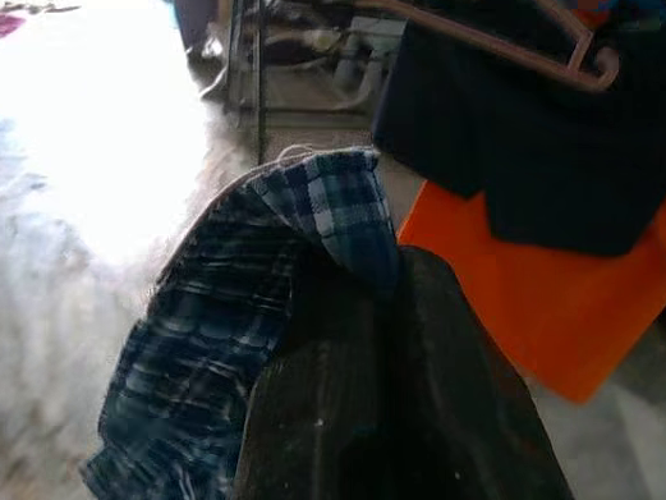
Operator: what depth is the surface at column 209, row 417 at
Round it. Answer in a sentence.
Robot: The surface at column 209, row 417 lies at roughly 5 in from the camera.
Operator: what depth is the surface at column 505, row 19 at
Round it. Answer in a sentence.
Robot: The surface at column 505, row 19 lies at roughly 21 in from the camera.
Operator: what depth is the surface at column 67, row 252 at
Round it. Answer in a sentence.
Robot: The surface at column 67, row 252 lies at roughly 43 in from the camera.
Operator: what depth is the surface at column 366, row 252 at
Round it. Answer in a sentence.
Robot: The surface at column 366, row 252 lies at roughly 3 in from the camera.
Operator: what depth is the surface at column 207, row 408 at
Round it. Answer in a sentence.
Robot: The surface at column 207, row 408 lies at roughly 5 in from the camera.
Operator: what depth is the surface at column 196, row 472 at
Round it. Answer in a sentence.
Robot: The surface at column 196, row 472 lies at roughly 5 in from the camera.
